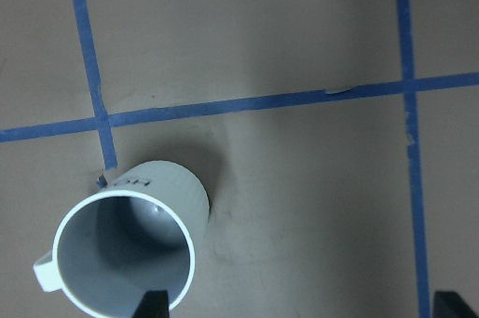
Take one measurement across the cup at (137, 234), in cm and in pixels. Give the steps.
Physical span: about 10.3 cm
Opposite edges: (87, 314), (181, 166)
Span in the image = sqrt((181 - 87)^2 + (314 - 166)^2) = 175 px
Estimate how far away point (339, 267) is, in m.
0.31
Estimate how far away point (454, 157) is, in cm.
28.9
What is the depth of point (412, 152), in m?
0.29
